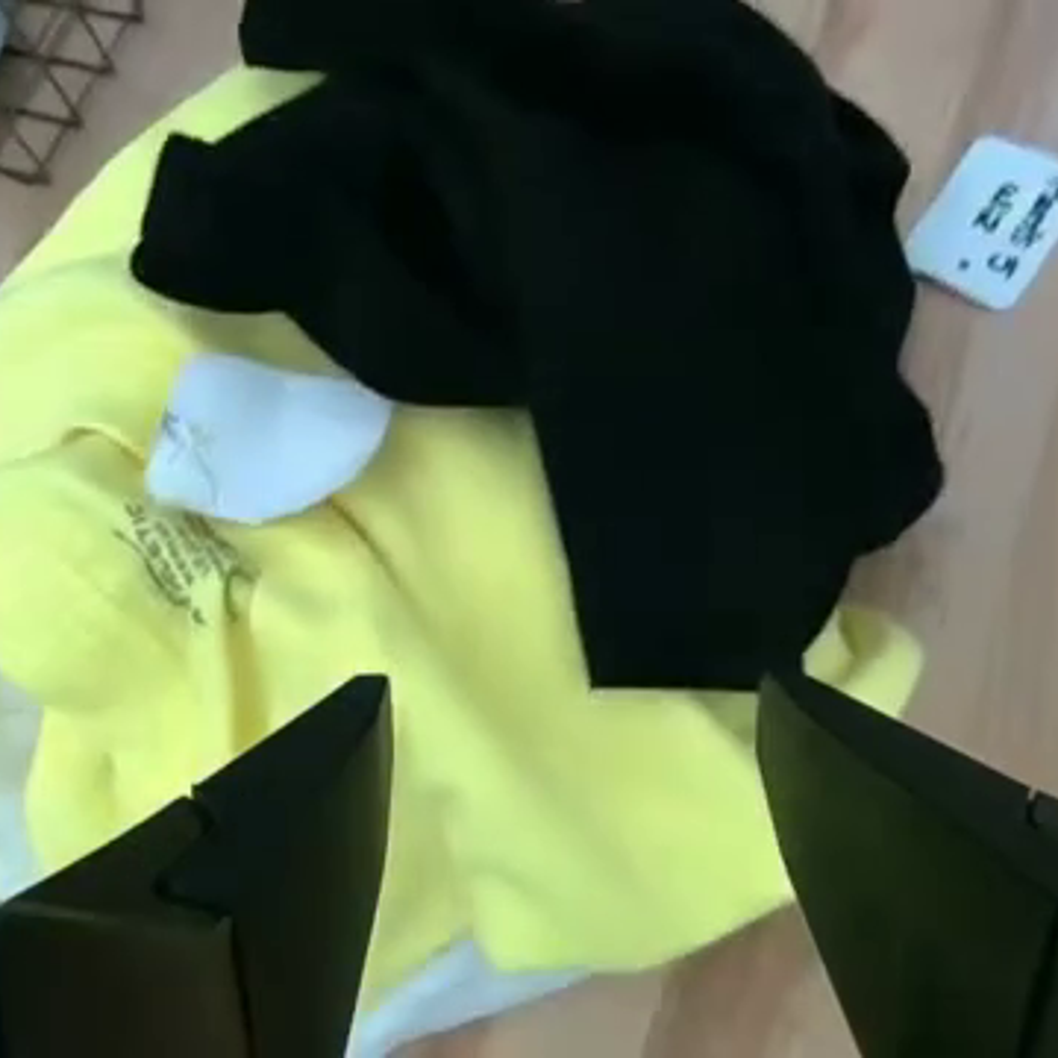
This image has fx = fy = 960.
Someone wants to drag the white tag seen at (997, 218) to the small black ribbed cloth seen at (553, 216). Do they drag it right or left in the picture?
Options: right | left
left

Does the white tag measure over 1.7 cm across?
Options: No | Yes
Yes

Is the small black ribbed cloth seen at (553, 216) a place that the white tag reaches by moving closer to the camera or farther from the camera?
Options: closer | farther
closer

